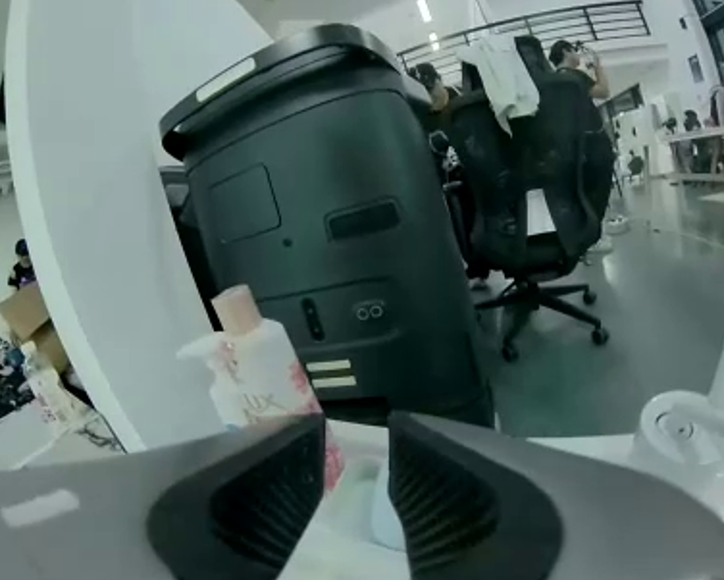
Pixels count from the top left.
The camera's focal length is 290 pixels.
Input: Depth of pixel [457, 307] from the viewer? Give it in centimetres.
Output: Somewhere near 53.4 centimetres.
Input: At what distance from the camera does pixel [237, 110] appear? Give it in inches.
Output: About 17.9 inches from the camera.
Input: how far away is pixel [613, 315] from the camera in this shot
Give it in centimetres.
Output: That's 115.1 centimetres.
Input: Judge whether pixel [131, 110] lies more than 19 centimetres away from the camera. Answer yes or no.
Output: Yes
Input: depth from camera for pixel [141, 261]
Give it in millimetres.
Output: Depth: 439 millimetres.
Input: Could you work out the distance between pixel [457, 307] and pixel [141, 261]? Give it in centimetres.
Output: roughly 58.4 centimetres
